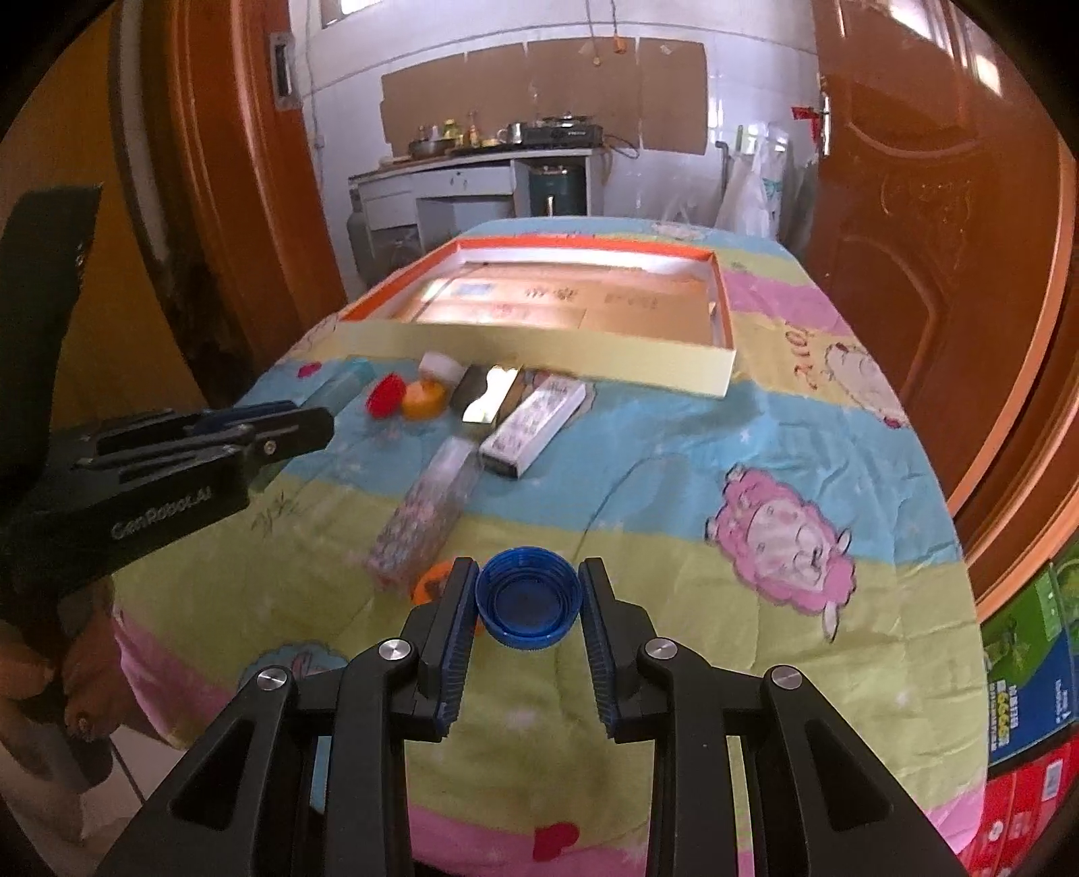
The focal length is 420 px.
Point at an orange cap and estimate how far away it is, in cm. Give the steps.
Position in the image: (425, 397)
Edge pixels: (402, 399), (446, 399)
Size in pixels = 446 - 402 = 44 px
Actual size ≈ 2.8 cm
Depth = focal length × actual size / size in pixels = 420 × 2.8 / 44 = 26.7 cm
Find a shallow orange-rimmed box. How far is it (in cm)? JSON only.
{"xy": [672, 363], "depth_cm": 23.9}
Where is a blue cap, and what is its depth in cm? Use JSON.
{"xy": [530, 595], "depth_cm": 11.1}
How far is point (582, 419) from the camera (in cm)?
23.5
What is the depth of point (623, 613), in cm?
8.7
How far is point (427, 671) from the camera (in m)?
0.068
